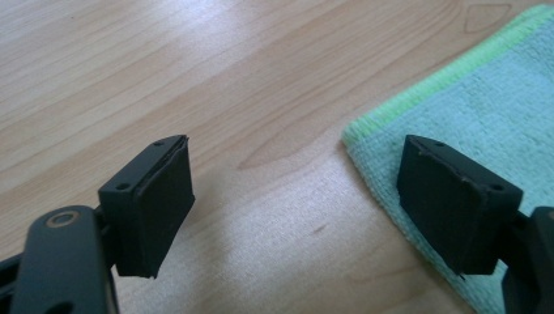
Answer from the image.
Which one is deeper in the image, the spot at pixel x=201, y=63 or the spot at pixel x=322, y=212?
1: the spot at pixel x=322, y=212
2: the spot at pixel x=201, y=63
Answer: 2
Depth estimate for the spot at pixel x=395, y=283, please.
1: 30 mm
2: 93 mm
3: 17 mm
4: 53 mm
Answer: 2
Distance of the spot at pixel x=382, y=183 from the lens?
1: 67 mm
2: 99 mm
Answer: 2
